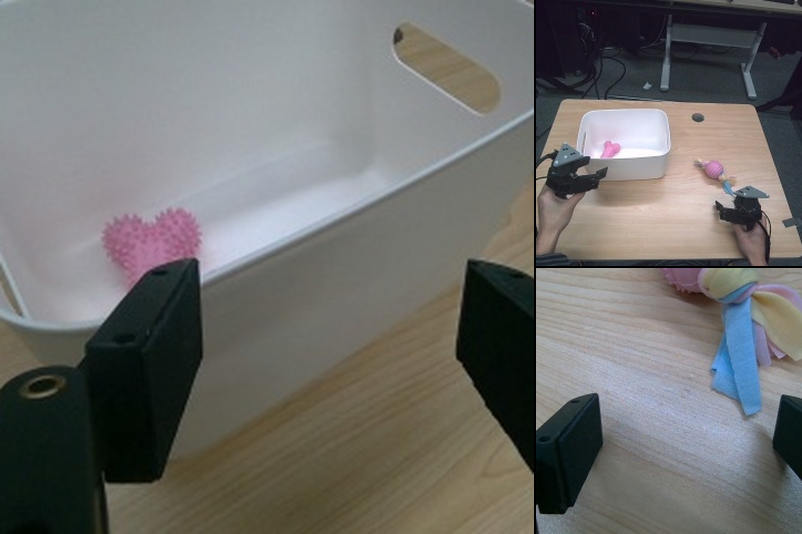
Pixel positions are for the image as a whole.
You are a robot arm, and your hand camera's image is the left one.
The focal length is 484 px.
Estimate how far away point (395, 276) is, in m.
0.21
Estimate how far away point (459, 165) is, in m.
0.16
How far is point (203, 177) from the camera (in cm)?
33.7
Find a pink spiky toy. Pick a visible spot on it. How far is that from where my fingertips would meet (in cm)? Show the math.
Where the fingertips would meet: at (328, 294), depth ≈ 11.2 cm
Pink spiky toy: at (152, 241), depth ≈ 27.7 cm
Forward = object depth - fingertip depth = 27.7 - 11.2 = 16.5 cm
Right of the fingertips ≈ -8.6 cm
Down from the fingertips ≈ -2.1 cm
Distance = √(forward² + right² + down²) = √(16.5² + (-8.6)² + (-2.1)²) = 18.7 cm
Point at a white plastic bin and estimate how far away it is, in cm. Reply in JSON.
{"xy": [348, 276], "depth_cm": 17.8}
